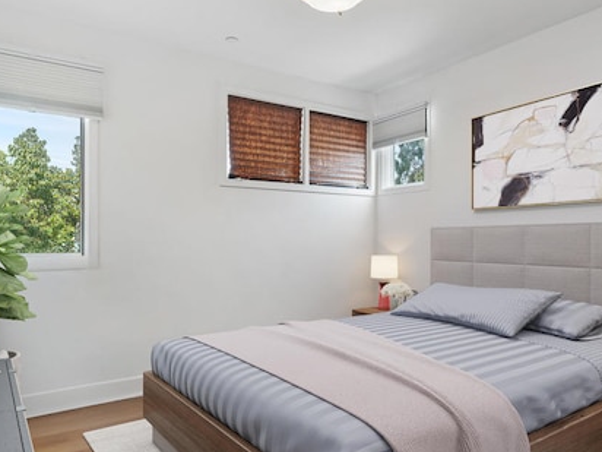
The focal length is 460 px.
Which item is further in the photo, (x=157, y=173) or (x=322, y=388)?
(x=157, y=173)

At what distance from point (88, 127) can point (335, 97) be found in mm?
2324

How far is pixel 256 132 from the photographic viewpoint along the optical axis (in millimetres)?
4176

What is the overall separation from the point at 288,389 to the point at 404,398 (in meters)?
0.45

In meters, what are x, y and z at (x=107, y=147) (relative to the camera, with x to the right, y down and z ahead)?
(-1.42, -0.57, 3.47)

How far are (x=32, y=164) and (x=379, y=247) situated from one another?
10.3 feet

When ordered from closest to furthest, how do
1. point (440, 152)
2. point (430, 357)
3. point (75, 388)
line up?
1. point (430, 357)
2. point (75, 388)
3. point (440, 152)

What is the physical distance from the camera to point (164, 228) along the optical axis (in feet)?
12.1

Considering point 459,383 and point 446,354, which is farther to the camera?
point 446,354

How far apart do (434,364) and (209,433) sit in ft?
3.36

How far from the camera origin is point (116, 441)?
2714 millimetres

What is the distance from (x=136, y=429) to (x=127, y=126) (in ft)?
7.07

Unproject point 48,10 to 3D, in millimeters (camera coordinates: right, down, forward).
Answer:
(-1691, -1436, 3226)

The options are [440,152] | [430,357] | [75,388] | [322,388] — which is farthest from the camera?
[440,152]

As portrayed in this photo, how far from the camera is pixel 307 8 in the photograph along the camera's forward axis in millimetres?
3112

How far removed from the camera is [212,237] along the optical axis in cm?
391

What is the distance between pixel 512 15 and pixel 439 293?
197 cm

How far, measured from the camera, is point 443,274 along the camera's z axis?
396 cm

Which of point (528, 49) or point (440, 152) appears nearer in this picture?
point (528, 49)

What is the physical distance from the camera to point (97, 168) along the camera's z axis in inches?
135

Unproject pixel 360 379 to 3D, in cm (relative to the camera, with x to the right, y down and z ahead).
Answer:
(24, 62, 185)

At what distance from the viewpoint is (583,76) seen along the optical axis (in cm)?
315

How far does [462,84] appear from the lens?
13.0 ft
